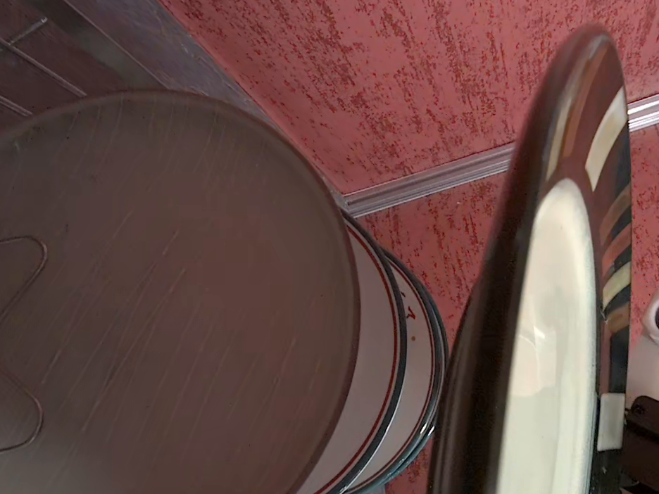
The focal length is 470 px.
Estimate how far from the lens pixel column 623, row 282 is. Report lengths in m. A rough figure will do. About 0.19 m.
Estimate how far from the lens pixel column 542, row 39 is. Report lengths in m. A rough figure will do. About 0.63 m.
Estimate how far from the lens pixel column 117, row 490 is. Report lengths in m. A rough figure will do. About 0.20 m.
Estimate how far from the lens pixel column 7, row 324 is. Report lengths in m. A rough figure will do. About 0.23 m.
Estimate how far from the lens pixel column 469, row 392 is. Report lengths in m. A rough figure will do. About 0.07 m.
